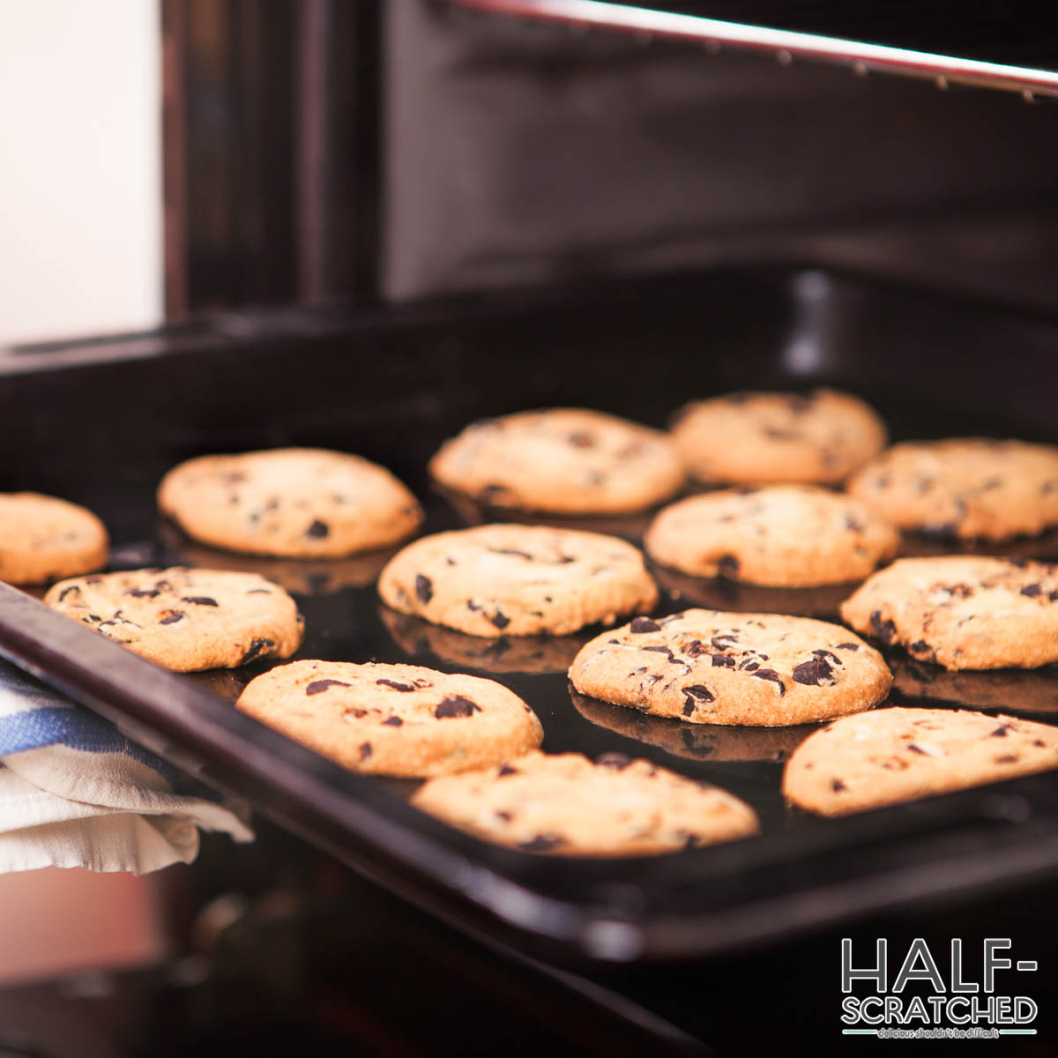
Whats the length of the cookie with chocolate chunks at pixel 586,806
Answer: 7.3cm
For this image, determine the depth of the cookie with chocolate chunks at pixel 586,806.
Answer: 45.9cm
